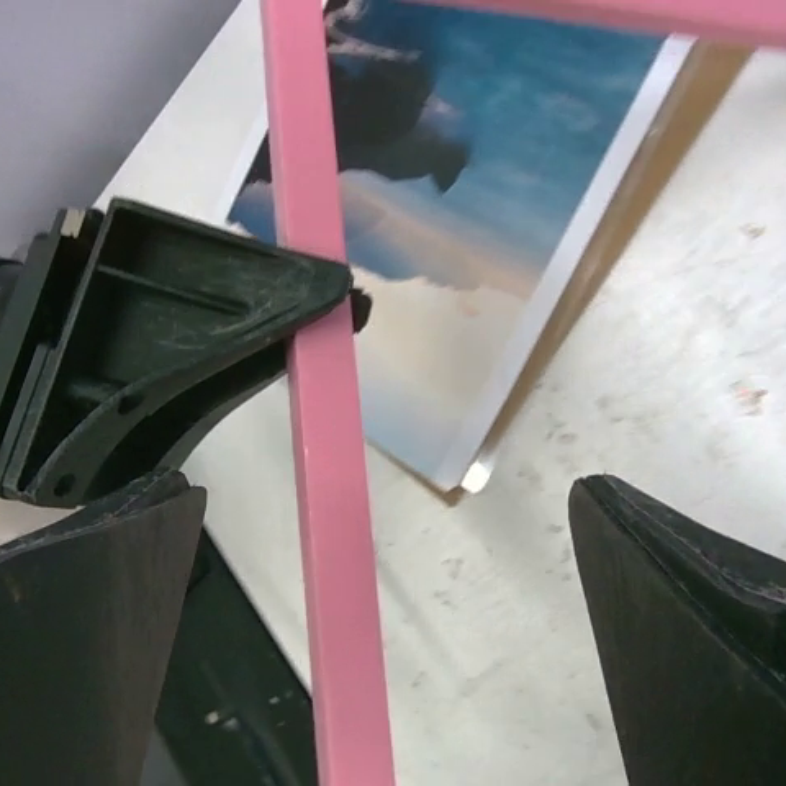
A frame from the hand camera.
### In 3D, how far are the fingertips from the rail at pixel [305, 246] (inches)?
~5 inches

